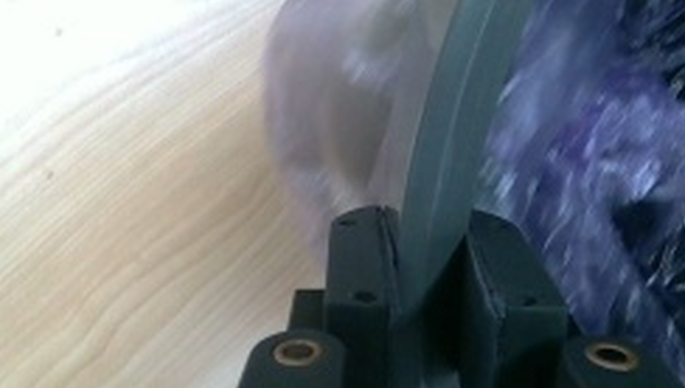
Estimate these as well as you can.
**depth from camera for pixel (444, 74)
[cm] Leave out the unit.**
8.7

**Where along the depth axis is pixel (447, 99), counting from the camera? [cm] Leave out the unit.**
8.7

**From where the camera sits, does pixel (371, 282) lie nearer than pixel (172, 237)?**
Yes

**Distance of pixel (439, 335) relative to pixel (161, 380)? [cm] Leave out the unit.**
33.7

